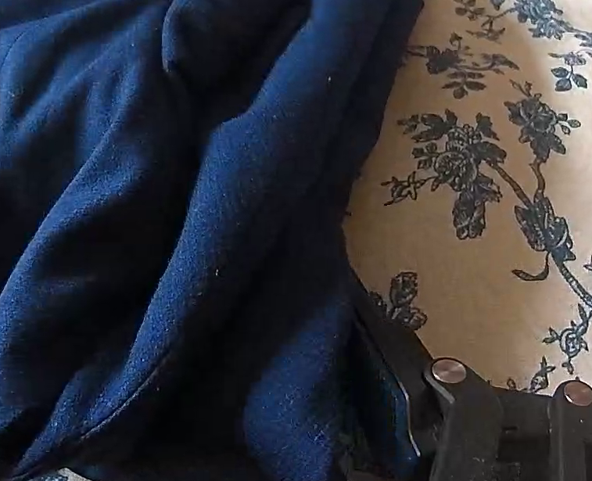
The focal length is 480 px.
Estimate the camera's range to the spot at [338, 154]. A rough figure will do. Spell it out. fourteen centimetres
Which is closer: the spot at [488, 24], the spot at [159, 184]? the spot at [159, 184]
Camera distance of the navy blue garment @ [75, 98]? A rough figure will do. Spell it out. eleven centimetres
